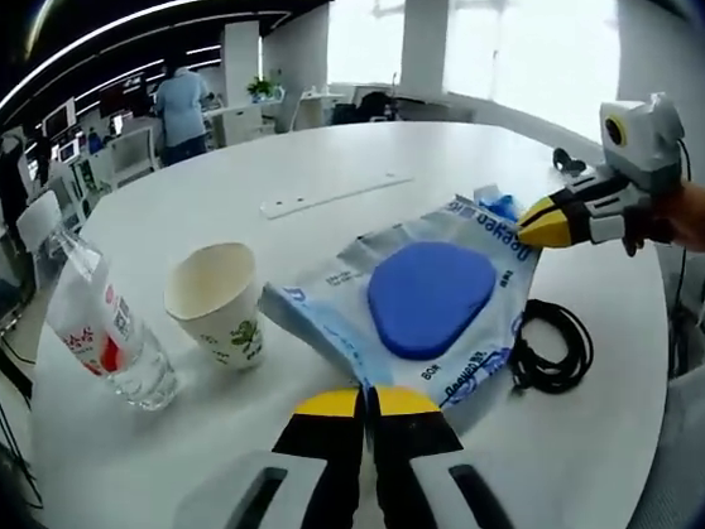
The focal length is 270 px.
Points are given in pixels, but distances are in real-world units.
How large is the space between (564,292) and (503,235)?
6.29 inches

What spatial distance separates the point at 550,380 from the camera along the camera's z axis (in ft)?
0.56

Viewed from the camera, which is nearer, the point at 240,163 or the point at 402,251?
the point at 402,251

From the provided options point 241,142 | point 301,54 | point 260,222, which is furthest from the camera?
point 301,54

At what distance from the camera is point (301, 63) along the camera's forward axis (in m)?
4.08

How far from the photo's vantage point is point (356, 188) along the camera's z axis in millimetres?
456

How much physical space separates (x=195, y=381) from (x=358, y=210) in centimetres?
31.3

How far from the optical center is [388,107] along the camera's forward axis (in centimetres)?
240.2

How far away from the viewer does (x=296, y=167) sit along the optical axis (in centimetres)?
55.4

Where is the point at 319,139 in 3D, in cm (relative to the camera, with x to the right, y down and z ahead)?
(-10.4, -38.7, 76.2)

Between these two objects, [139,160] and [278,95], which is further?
[278,95]

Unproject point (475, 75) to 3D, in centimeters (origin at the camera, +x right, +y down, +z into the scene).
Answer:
(119.2, -187.9, 193.9)

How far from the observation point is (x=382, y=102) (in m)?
2.26

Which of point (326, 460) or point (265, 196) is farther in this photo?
point (265, 196)

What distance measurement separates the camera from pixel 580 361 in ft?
0.59

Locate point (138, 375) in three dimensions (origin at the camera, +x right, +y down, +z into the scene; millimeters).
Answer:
(-149, 75, 128)

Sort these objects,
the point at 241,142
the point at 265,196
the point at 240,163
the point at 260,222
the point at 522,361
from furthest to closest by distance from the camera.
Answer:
the point at 241,142, the point at 240,163, the point at 265,196, the point at 260,222, the point at 522,361

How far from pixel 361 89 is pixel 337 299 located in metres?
3.08

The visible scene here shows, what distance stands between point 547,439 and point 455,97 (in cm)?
293.7

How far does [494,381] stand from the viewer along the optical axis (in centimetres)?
18.2

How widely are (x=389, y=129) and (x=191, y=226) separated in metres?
0.81

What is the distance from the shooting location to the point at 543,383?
0.559 ft

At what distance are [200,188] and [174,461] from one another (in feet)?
1.69
